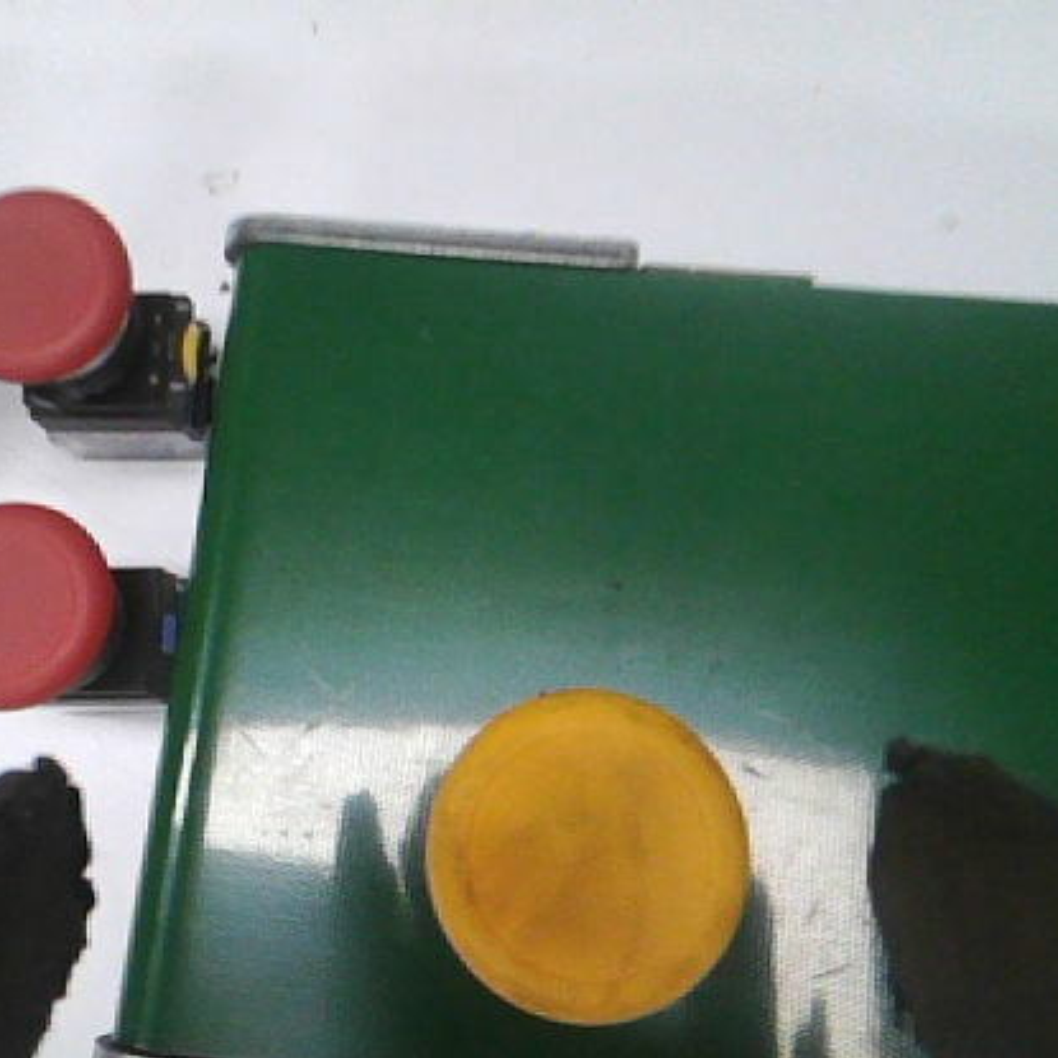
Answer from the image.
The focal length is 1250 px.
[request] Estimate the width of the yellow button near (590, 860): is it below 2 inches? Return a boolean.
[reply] True
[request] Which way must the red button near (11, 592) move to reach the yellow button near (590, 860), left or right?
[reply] right
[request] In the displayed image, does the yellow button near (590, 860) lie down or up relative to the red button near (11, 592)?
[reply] down
